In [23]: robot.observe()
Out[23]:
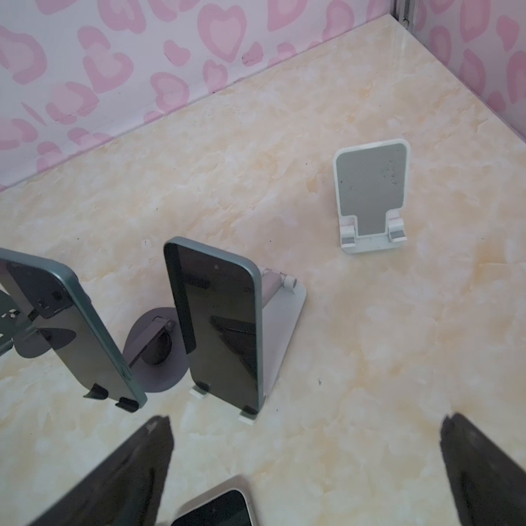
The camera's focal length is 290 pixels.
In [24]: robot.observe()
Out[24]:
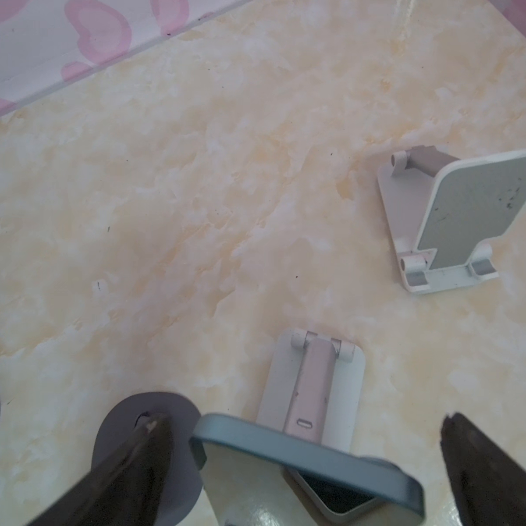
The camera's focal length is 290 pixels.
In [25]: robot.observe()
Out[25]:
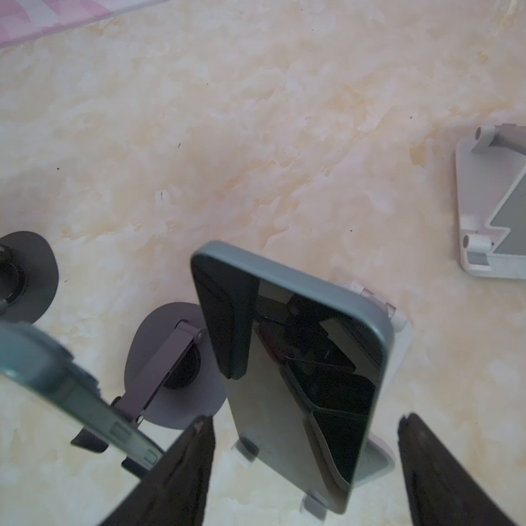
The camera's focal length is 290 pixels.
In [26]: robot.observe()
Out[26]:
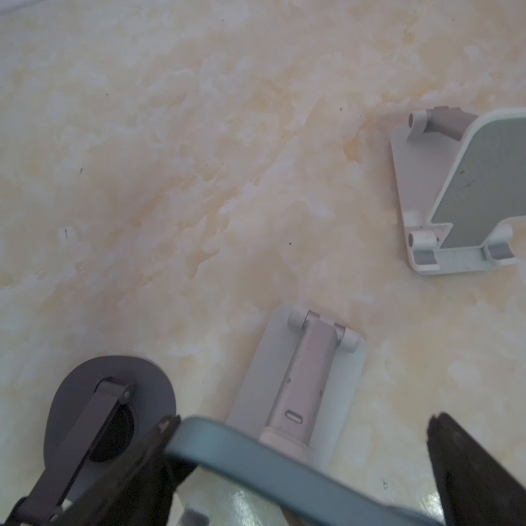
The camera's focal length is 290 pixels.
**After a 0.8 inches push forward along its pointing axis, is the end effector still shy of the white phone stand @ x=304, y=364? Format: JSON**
{"estimate": true}

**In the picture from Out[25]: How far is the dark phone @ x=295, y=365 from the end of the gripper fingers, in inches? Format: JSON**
{"estimate_in": 0.8}

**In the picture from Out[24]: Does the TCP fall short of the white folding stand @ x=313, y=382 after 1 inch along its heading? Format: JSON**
{"estimate": true}

